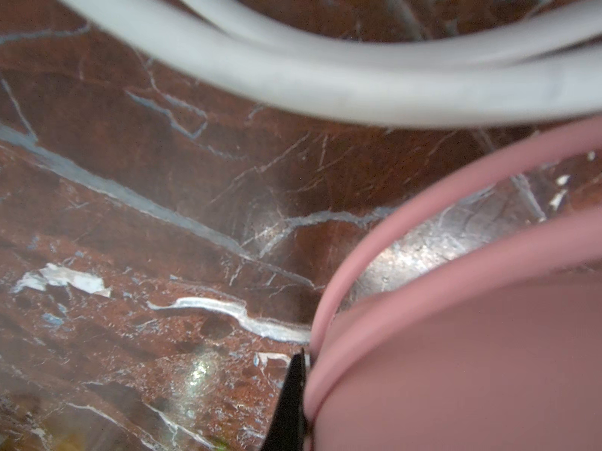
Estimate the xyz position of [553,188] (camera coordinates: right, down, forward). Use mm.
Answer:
(72, -10, 70)

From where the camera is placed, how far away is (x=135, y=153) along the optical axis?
8.5 cm

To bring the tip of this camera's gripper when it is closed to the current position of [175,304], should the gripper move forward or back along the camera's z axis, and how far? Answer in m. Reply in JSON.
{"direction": "forward", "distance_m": 0.021}

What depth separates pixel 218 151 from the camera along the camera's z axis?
0.080m

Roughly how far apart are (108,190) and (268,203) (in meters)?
0.059

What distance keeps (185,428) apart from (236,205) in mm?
161

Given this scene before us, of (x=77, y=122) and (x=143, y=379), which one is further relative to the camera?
(x=143, y=379)

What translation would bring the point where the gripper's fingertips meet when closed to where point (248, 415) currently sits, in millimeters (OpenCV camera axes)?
(-32, 53, 54)

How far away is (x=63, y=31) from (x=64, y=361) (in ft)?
0.536

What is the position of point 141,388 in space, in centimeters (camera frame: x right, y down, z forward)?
(-9.4, 9.0, 15.3)

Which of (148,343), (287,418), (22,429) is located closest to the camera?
(287,418)

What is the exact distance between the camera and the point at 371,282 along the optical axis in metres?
0.094

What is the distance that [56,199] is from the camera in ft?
0.324

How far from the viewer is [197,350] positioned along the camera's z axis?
0.128 metres

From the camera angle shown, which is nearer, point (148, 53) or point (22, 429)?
point (148, 53)

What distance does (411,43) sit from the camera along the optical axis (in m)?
0.061

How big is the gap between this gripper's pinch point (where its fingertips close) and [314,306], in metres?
0.022

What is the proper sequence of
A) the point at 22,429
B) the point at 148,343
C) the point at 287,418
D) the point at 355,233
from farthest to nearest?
the point at 22,429
the point at 148,343
the point at 355,233
the point at 287,418

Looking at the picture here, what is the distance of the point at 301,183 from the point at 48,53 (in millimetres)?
81

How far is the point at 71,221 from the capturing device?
103 mm

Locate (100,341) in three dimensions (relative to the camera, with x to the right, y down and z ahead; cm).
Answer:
(-10.5, 5.7, 13.7)

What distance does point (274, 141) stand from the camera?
76 mm

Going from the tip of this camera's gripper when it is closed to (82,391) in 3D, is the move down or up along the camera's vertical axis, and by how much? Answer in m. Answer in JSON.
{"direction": "down", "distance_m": 0.048}

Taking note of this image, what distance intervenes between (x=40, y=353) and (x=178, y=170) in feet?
0.507

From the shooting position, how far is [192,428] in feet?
0.544

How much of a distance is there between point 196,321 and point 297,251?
6.2 cm
